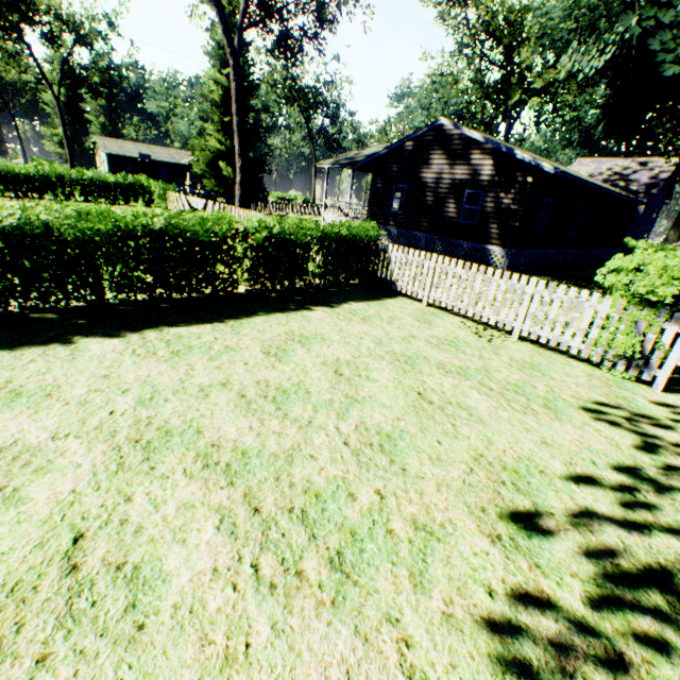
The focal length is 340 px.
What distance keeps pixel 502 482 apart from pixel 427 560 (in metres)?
1.33

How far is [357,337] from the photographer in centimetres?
671

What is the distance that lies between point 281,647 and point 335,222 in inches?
371

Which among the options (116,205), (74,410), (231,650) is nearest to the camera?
(231,650)

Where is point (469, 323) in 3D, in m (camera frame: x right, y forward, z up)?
(3.17, 8.36, 0.40)

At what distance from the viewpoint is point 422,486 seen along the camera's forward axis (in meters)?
3.33

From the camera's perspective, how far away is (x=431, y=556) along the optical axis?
2.67 m

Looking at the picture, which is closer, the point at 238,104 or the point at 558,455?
the point at 558,455

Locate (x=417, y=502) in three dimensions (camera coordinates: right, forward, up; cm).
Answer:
(71, 314, -150)

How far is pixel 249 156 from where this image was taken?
32375 millimetres

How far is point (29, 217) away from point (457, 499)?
7.11 meters

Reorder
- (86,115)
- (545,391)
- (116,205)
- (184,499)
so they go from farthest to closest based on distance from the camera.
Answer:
1. (86,115)
2. (116,205)
3. (545,391)
4. (184,499)

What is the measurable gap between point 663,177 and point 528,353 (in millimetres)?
52472

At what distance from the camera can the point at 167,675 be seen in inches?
73.4

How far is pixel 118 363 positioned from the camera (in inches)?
188

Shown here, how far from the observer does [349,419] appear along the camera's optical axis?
13.8ft

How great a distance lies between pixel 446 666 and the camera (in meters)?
2.04

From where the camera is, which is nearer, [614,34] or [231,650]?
[231,650]

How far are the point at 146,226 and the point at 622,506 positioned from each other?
26.1ft

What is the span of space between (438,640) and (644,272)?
22.1ft

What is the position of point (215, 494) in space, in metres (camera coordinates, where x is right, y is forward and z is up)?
(-1.09, 2.97, -1.35)

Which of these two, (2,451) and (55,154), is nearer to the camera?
(2,451)

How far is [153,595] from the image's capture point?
221cm
